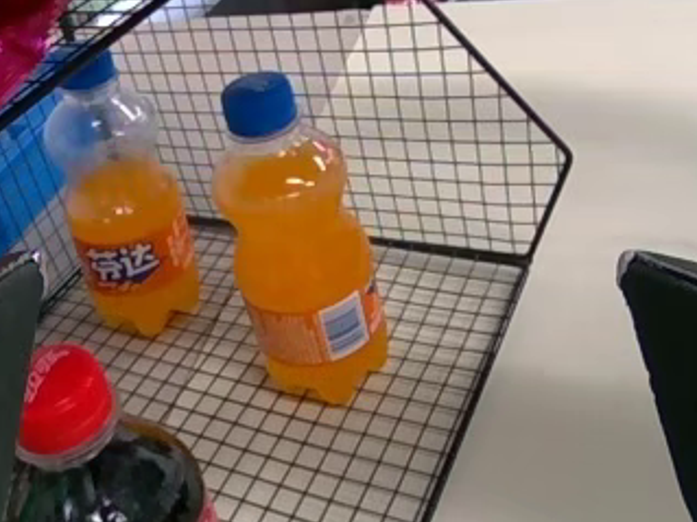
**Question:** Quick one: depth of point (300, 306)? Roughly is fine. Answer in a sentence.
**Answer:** The distance between the lens and point (300, 306) is 36 centimeters.

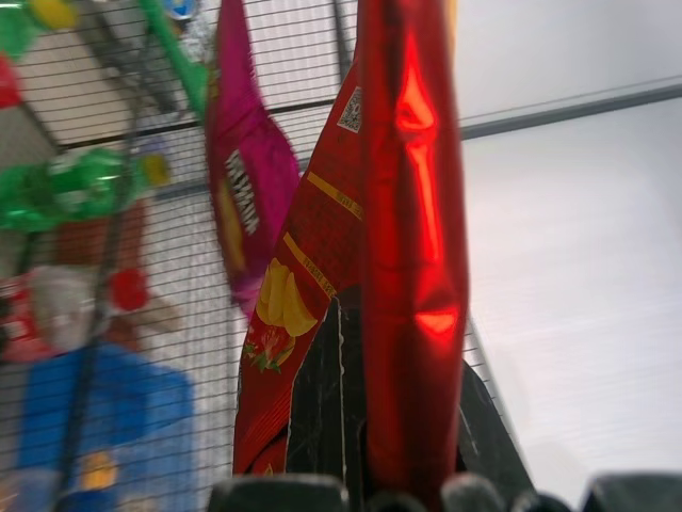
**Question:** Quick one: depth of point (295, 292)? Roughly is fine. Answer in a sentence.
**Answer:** The distance between the lens and point (295, 292) is 14 centimeters.

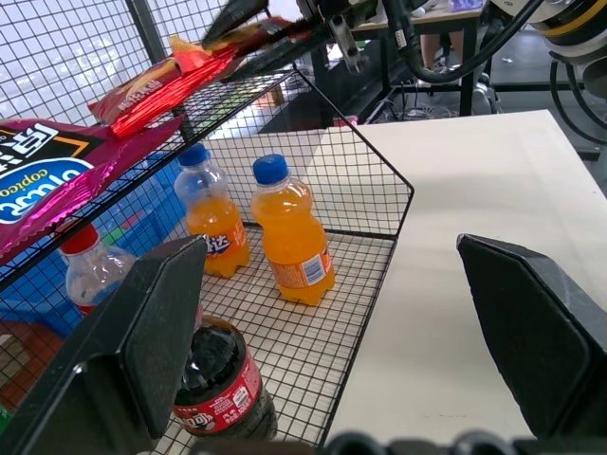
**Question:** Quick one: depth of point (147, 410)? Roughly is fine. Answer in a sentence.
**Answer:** The distance between the lens and point (147, 410) is 7 centimeters.

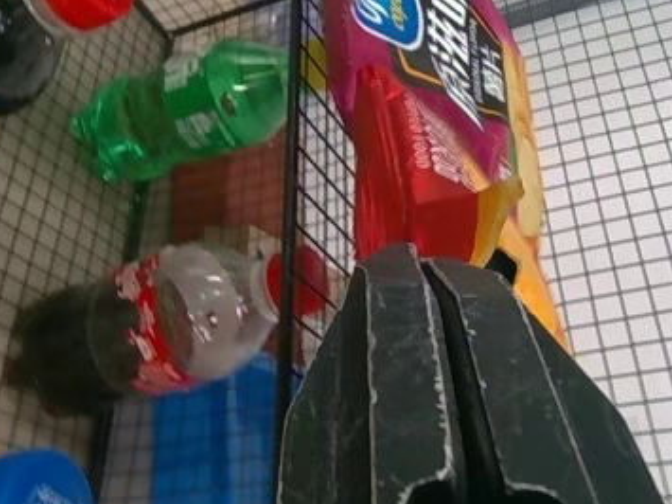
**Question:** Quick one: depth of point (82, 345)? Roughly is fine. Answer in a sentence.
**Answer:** The distance between the lens and point (82, 345) is 35 centimeters.

